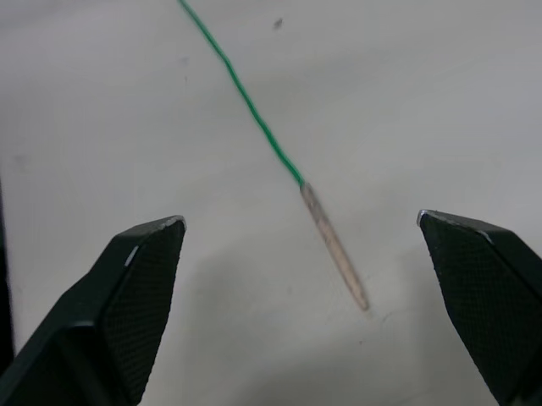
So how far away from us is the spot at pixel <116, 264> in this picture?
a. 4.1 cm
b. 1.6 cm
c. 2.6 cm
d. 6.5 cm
d
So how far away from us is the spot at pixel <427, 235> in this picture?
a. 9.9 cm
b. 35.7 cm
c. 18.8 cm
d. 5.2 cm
a
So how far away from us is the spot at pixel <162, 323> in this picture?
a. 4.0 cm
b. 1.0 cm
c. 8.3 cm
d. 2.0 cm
c
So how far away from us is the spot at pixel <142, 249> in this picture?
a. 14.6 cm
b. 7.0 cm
b
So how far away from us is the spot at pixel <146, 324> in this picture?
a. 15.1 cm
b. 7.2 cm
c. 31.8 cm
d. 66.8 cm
b
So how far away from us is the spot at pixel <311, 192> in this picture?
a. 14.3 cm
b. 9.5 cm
a
